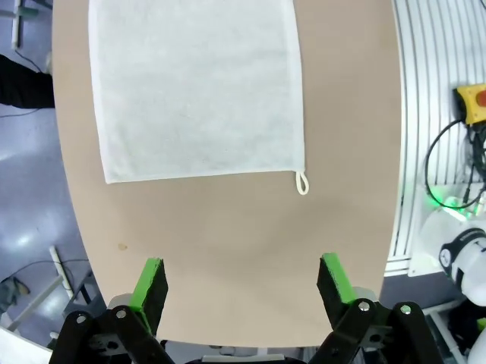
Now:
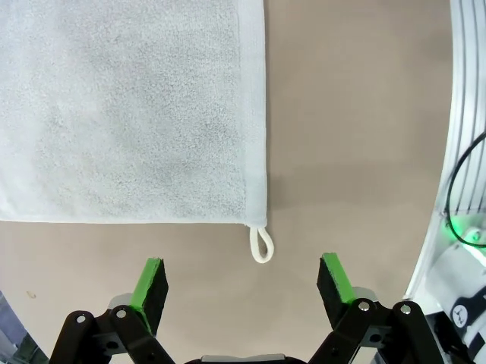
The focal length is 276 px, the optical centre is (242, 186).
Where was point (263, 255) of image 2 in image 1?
[303, 190]
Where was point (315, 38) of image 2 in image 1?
[325, 73]
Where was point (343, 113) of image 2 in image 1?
[340, 109]
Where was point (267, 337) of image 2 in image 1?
[305, 259]
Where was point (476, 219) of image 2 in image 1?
[453, 190]
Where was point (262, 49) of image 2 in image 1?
[300, 80]
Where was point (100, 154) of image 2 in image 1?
[212, 132]
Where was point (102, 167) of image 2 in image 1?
[212, 140]
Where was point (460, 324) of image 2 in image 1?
[446, 264]
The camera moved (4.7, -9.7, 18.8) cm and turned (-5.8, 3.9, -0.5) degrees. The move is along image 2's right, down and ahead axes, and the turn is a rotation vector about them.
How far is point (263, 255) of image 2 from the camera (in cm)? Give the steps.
In image 1: (303, 190)
Lens distortion: small
With the camera's turn undone = (303, 190) rotated by (5.8, -3.9, 0.5) degrees = (284, 163)
Shift in y = 163 - 255 = -92 px
Pixels from centre = 163 - 186 = -23 px
Depth = (focal length × move down - pixels from centre × move ahead) / shift = (276 × (-9.7) - (-23) × 18.8) / (-92) = (-2677.2 - (-432.4)) / (-92) = -2244.8 / (-92) = 24.4 cm
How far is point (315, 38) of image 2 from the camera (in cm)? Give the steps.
In image 1: (325, 73)
Lens distortion: too large to triangulate
Depth by eye ≈ 16.7 cm
